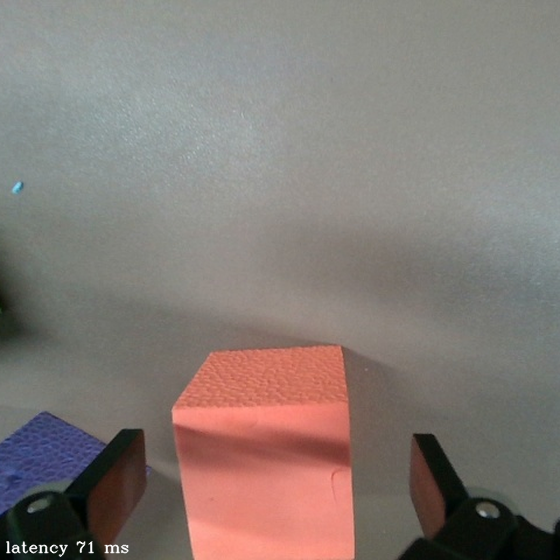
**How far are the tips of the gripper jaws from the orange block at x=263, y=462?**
Approx. 1.8 cm.

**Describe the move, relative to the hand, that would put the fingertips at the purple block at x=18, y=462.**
Left 10.8 cm / down 1.2 cm / forward 1.7 cm.

